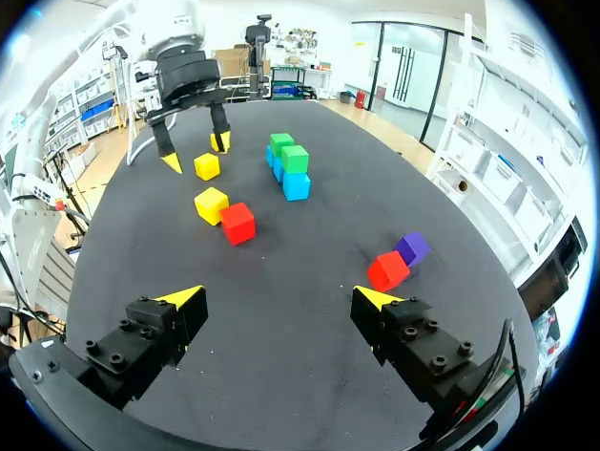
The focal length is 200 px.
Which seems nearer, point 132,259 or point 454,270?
point 132,259

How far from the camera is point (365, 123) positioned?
277.3 cm

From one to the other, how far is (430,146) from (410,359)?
3582 millimetres

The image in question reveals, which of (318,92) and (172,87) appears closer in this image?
(172,87)

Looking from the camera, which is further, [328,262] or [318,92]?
[318,92]

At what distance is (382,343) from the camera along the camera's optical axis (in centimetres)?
6.7

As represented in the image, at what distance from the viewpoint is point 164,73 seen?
0.482 feet

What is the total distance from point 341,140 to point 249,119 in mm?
262

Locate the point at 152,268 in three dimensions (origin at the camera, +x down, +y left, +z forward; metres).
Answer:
(0.050, 0.162, 0.176)

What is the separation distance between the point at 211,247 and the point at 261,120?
422mm

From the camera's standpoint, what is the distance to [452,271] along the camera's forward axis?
0.212m

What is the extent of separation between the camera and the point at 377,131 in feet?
8.507

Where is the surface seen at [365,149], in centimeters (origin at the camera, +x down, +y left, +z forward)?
(-17.1, -15.2, 42.1)

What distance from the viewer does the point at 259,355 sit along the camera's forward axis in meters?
0.139

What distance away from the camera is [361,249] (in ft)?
0.744

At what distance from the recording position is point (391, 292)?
192 mm

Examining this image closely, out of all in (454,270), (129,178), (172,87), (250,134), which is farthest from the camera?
(250,134)

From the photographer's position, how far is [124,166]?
1.009 ft

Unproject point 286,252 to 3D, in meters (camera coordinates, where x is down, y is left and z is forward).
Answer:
(0.029, 0.014, 0.215)

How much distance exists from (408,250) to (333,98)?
14.670ft

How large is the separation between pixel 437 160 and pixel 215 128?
145.1 centimetres

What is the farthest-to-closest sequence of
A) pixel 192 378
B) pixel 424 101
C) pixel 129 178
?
1. pixel 424 101
2. pixel 129 178
3. pixel 192 378

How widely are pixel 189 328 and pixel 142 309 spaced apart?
29 mm
